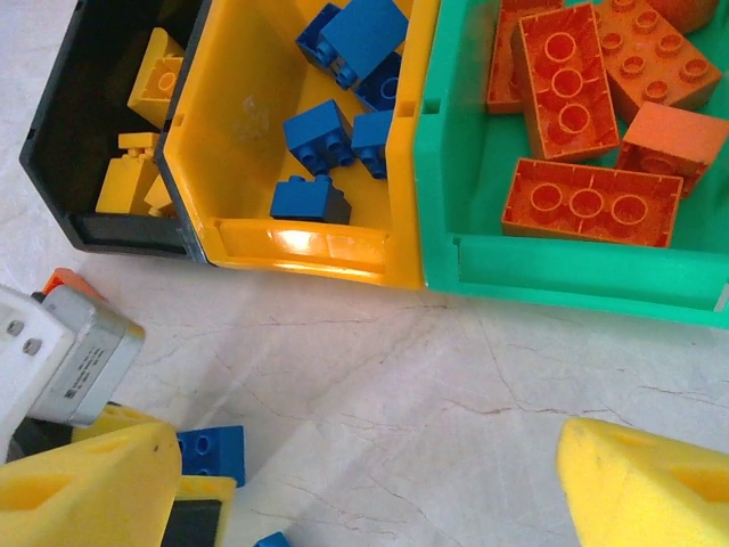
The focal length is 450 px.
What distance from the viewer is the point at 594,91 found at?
0.19 metres

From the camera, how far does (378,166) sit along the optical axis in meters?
0.23

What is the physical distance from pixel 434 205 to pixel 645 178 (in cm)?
8.7

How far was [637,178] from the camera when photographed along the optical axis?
17.9cm

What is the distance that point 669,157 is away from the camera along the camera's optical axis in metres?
0.17

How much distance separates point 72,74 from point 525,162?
271 mm

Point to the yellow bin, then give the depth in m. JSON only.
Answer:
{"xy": [302, 251], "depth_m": 0.214}

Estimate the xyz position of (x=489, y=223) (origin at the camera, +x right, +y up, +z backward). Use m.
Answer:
(0.063, 0.025, -0.218)

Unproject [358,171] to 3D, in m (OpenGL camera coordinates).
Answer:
(0.000, 0.059, -0.254)

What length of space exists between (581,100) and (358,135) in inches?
4.04

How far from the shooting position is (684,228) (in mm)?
187

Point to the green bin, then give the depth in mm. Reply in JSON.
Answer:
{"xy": [547, 286], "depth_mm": 172}

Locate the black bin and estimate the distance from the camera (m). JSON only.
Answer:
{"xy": [68, 124], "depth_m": 0.273}

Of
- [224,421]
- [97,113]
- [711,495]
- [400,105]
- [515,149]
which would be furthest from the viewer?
[97,113]

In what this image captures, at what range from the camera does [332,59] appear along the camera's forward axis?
23.9 cm

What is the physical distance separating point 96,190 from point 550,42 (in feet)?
0.92

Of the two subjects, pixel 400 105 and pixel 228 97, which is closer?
pixel 400 105

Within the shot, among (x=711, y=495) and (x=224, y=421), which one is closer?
(x=711, y=495)

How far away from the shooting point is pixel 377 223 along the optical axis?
0.24 metres

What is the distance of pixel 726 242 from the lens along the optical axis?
176 mm
